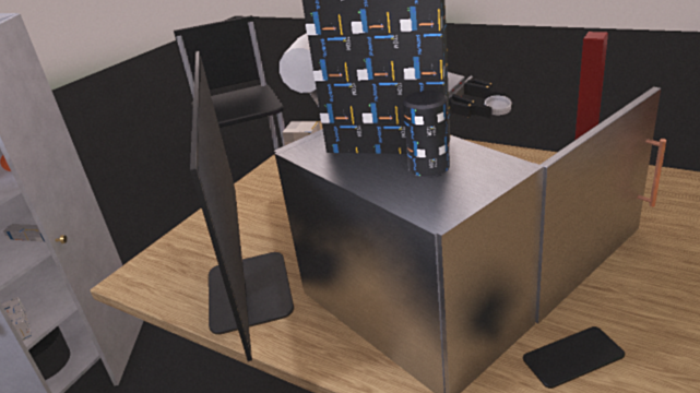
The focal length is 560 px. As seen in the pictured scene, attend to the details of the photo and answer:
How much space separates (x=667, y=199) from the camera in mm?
1302

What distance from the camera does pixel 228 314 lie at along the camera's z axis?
3.741 ft

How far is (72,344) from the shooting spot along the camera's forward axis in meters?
2.219

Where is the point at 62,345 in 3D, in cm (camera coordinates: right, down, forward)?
(-105.6, 54.7, 211.7)

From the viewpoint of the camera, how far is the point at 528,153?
1568 millimetres

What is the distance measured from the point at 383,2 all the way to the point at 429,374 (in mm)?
588

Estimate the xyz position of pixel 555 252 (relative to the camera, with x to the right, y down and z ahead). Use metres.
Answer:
(0.358, 0.097, 0.973)

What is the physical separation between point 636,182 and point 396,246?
59.5cm

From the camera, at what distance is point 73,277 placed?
71.25 inches

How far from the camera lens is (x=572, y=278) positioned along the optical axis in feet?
3.487

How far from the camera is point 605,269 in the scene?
112.8 cm

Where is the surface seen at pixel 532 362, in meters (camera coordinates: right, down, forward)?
(0.307, 0.278, 0.946)

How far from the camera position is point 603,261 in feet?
3.740

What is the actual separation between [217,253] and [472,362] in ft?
1.454

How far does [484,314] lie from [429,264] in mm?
173

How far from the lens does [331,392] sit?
96.7 cm

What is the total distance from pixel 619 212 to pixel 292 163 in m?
0.660
